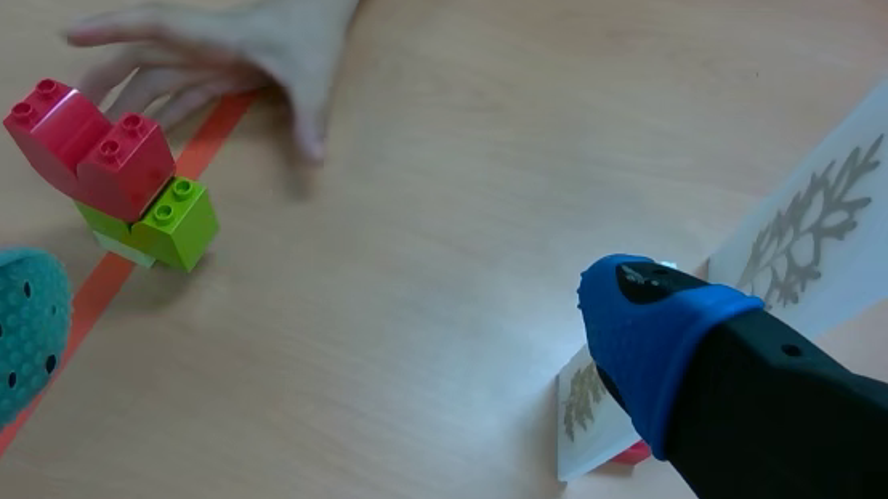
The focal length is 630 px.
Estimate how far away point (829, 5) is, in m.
0.482
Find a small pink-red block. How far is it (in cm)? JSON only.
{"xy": [127, 169], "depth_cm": 27.0}
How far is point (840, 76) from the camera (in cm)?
44.1
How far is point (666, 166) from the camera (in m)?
0.395
